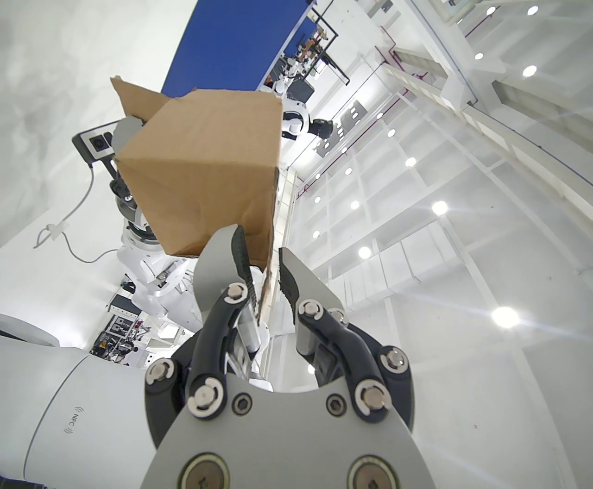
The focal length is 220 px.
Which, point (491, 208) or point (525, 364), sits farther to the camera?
point (491, 208)

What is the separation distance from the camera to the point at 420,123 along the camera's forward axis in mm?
6419

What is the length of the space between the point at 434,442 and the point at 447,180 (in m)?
5.560

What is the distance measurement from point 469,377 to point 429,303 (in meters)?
1.550

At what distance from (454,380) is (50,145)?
18.820 feet

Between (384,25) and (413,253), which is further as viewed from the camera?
(384,25)

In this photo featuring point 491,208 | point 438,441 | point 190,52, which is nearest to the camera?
point 190,52

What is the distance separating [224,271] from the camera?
0.106 meters

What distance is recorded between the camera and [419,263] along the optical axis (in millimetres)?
5090

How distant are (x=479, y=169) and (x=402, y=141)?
261.6 cm

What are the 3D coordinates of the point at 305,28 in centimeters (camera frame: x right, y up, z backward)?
(16.4, 223.9, -210.3)

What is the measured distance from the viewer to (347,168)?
320.46 inches

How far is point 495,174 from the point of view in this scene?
4.392m

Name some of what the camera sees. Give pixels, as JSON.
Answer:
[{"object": "carton", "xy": [204, 171]}]

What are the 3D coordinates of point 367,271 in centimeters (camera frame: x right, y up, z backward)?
(213.7, -57.8, -599.1)

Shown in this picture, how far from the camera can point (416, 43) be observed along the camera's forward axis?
227.36 inches

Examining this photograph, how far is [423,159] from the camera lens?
5.819 metres

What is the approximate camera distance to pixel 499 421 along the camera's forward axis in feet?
10.643
